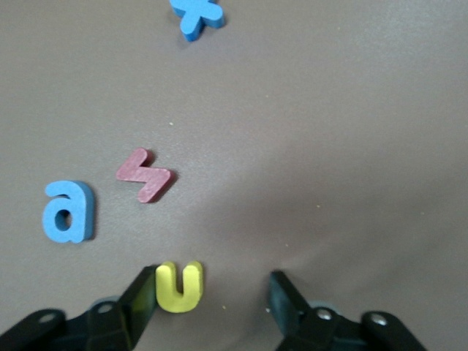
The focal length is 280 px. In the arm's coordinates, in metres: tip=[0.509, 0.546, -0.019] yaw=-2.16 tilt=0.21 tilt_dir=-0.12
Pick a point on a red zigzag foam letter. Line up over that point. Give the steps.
Red zigzag foam letter: at (145, 175)
Where the gripper would land: (217, 279)
Offset right in the picture ≈ -0.035 m
Offset up in the picture ≈ 0.060 m
Picture right, in the arm's axes = (cos(yaw), sin(yaw)) = (cos(-2.16), sin(-2.16)) = (-0.556, -0.831)
Picture up, in the arm's axes = (-sin(yaw), cos(yaw)) = (0.831, -0.556)
Move = offset right · picture right + offset up · picture up = -0.035 · (-0.556, -0.831) + 0.060 · (0.831, -0.556) = (0.069, -0.004) m
Target = tip + move = (0.509, 0.546) + (0.069, -0.004) = (0.578, 0.542) m
Distance to move = √(0.069² + (-0.004)²) = 0.069 m
Lined up before moving (within 0.02 m)? 0.069 ≥ 0.02, so no
